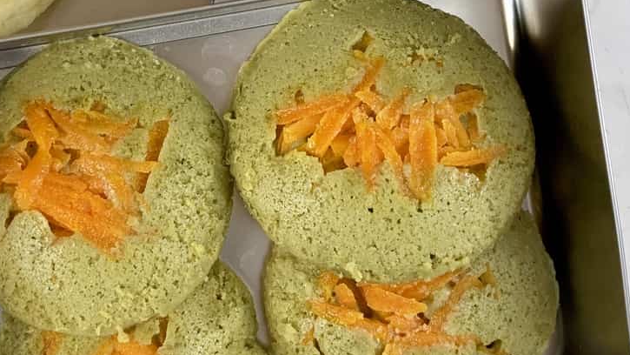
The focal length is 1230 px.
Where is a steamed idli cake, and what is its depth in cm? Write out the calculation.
Location: (378, 137)
Endpoints: (238, 76), (520, 199)
Size in the image = sqrt((520 - 238)**2 + (199 - 76)**2) = 308 px
Physical size ~ 6.8 cm
Distance = focal length * physical size / size in the image = 1230 * 6.8 / 308 = 27.2 cm
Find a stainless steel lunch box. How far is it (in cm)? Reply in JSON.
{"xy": [215, 28], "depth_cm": 29.4}
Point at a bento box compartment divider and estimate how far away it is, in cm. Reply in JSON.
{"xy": [215, 20], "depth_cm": 29.2}
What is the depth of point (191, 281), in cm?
27.4
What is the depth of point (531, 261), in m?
0.285
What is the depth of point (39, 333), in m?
0.279
